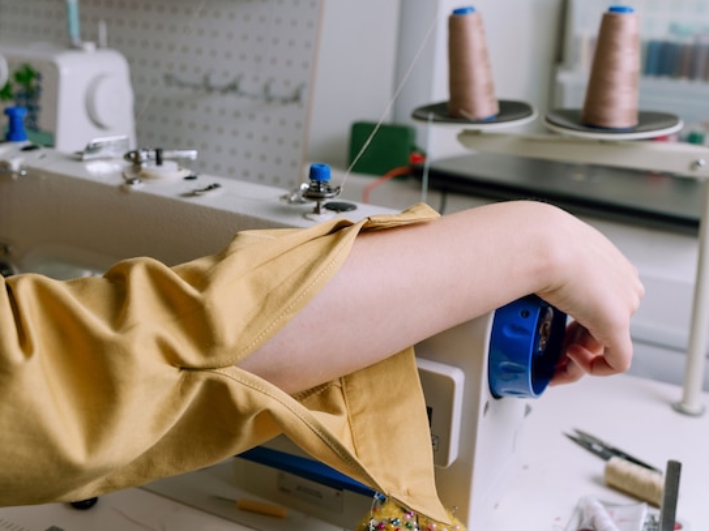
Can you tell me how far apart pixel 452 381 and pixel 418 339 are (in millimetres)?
75

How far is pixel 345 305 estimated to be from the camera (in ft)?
2.09

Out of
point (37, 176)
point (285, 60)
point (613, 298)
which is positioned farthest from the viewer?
point (285, 60)

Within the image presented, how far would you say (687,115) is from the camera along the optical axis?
5.90ft

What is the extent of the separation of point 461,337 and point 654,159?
0.44m

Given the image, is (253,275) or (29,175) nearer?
(253,275)

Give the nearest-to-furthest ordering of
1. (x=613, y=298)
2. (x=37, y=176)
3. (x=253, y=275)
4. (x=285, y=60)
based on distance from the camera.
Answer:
(x=253, y=275)
(x=613, y=298)
(x=37, y=176)
(x=285, y=60)

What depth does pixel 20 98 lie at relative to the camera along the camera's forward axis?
1.32 meters

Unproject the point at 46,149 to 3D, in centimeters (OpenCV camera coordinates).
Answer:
(-38, -14, 103)

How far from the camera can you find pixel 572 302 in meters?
0.74

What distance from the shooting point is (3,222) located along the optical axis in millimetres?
1017

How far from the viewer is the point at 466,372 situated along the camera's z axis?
77cm

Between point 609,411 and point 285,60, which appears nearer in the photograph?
point 609,411

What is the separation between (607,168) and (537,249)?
3.32 feet

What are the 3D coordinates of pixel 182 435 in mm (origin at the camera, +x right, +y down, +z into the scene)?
(-123, 121, 602)

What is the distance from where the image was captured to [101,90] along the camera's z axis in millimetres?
1354

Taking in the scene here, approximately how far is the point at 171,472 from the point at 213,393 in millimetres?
76

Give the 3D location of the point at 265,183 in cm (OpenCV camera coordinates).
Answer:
(-17, -16, 162)

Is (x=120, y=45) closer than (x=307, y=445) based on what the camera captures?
No

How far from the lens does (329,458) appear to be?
0.66 meters

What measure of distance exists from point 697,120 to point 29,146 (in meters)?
1.37

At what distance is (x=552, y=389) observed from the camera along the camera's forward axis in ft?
3.84

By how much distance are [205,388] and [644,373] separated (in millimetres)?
914
